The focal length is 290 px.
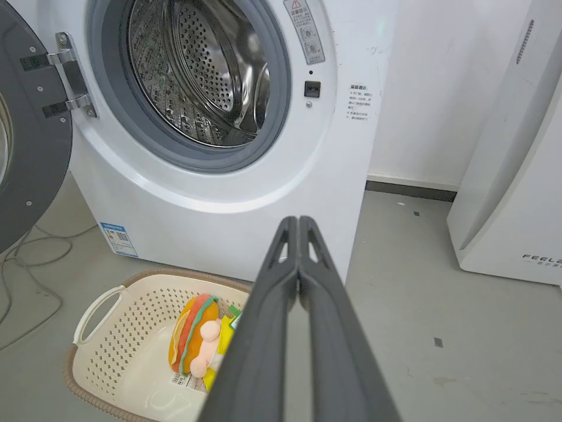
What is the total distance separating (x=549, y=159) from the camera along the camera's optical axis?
494mm

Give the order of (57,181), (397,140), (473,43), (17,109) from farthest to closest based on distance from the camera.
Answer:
1. (397,140)
2. (473,43)
3. (57,181)
4. (17,109)

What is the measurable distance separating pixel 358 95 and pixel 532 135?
1.301ft

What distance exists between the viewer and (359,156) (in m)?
0.43

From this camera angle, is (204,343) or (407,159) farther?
(407,159)

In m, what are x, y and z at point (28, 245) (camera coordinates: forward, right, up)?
(0.860, -0.746, -0.101)

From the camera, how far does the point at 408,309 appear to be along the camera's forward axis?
2.171 ft

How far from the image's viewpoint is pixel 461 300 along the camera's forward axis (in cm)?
67.4

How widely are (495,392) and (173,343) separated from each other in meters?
0.60

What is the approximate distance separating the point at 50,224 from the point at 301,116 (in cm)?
94.0

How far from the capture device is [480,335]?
1.987 feet

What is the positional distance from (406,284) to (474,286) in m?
0.17

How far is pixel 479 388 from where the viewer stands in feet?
1.72

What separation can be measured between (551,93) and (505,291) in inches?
18.49

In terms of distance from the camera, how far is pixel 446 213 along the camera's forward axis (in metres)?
0.93

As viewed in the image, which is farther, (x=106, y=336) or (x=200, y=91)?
(x=200, y=91)

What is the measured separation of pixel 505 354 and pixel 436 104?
0.65 metres

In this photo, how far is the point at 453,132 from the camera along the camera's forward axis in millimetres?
832

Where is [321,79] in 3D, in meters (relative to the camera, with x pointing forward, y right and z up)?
(0.394, 0.056, 0.182)

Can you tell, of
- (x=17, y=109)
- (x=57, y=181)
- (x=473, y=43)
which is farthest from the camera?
(x=473, y=43)

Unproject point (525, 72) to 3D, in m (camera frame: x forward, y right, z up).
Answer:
(0.513, 0.465, 0.262)

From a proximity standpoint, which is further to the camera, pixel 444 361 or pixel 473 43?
pixel 473 43

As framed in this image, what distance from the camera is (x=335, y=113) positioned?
399 millimetres
